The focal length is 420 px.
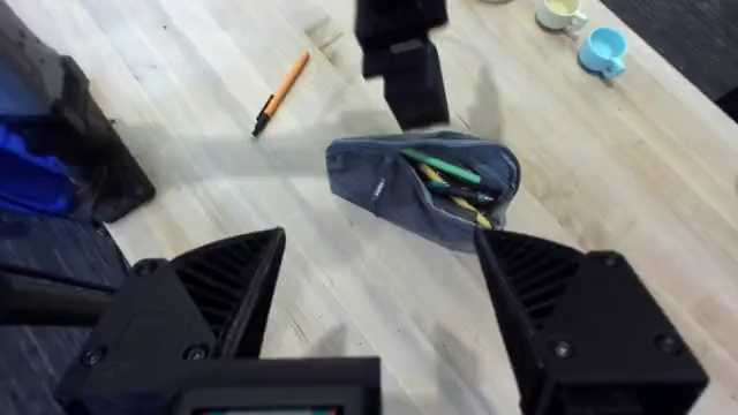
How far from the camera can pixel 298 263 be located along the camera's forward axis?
1.682 ft

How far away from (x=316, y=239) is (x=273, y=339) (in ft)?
0.414

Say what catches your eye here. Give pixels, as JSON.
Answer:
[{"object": "whitish cup", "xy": [560, 12]}]

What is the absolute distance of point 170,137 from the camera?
0.553m

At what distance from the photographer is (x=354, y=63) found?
1.976 ft

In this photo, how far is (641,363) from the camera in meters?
0.104

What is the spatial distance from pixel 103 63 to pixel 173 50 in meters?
0.095

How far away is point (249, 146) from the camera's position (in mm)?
555

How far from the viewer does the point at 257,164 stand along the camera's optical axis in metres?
0.548

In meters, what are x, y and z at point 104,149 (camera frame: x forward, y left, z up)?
(0.519, 0.332, 0.064)

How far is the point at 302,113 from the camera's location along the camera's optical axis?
57.4 cm

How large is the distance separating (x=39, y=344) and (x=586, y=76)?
1.619 meters

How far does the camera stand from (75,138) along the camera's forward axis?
0.460 meters

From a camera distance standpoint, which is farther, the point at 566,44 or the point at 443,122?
the point at 566,44

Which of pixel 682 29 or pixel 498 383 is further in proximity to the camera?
pixel 682 29

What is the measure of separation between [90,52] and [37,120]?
23.0cm

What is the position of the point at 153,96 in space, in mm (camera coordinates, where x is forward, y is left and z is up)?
(571, 298, 143)

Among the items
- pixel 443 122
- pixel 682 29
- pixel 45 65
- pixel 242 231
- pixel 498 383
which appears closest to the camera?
pixel 443 122
